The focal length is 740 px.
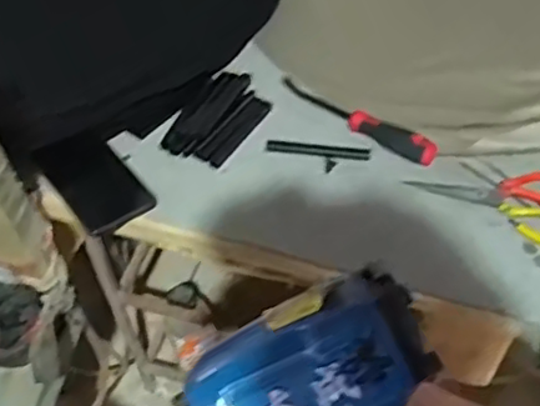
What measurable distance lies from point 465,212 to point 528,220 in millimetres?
67

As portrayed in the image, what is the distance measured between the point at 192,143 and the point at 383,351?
56.8 centimetres

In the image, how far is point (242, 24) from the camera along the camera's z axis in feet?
3.827

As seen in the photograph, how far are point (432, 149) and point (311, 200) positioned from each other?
139mm

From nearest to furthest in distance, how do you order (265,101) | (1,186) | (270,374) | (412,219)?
(270,374)
(1,186)
(412,219)
(265,101)

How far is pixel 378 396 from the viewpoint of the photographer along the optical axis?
27.1 cm

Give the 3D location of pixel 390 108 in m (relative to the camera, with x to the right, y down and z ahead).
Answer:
(0.164, -0.127, 1.008)

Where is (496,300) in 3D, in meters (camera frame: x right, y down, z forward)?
(0.213, 0.091, 0.682)

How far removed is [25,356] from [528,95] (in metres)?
0.651

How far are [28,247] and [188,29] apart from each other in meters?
0.582

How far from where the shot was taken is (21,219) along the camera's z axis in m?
0.692

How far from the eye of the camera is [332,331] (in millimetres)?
270

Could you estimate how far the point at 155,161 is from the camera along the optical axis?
0.809m

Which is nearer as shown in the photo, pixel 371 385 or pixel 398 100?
pixel 371 385

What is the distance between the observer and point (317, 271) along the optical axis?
0.716 m

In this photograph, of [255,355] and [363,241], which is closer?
[255,355]

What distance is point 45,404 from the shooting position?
720mm

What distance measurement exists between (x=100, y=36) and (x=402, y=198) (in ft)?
2.124

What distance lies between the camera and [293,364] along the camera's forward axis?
266 millimetres

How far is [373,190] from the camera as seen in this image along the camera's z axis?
0.761 meters

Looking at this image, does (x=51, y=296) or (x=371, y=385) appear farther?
(x=51, y=296)

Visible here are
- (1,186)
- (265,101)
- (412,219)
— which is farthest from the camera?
(265,101)

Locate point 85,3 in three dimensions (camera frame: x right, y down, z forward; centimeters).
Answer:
(-28.1, -30.2, 117.1)
